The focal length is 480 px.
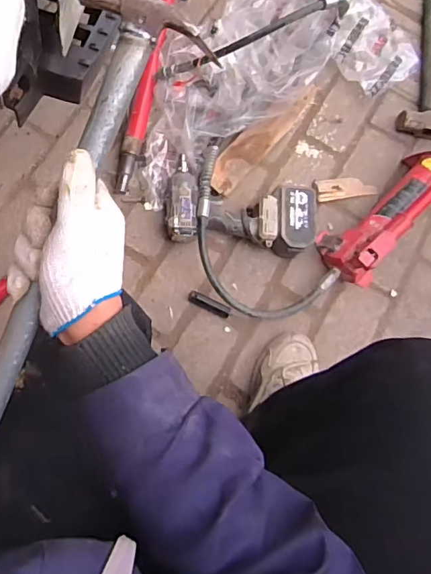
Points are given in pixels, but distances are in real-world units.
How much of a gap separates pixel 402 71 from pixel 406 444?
88.6cm

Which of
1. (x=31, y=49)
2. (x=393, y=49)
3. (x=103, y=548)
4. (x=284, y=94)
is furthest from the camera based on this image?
(x=393, y=49)

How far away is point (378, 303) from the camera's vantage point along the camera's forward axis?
38.09 inches

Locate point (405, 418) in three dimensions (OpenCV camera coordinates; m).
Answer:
(0.131, 0.089, 0.405)

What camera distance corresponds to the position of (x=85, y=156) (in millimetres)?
347

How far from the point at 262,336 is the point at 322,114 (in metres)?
0.473

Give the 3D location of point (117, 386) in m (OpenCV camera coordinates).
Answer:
(-0.078, 0.073, 0.379)

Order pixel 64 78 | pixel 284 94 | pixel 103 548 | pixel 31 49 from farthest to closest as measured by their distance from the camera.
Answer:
pixel 284 94 → pixel 64 78 → pixel 31 49 → pixel 103 548

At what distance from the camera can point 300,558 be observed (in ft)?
1.236

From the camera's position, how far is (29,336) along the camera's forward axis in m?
0.399

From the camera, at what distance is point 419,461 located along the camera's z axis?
1.297 ft

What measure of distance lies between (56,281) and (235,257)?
23.60 inches

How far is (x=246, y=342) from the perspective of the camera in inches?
35.53

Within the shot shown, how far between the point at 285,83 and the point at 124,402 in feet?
2.324

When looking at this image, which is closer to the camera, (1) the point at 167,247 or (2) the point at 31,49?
(2) the point at 31,49

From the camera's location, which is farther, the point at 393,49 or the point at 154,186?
the point at 393,49

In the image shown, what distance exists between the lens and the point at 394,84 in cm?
103.6

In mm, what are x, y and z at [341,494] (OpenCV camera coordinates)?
(88, 150, 419)

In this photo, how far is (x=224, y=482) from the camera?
0.390 metres

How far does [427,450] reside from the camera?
0.395 metres

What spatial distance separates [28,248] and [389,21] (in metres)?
0.980

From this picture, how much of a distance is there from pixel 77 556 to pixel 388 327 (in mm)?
783
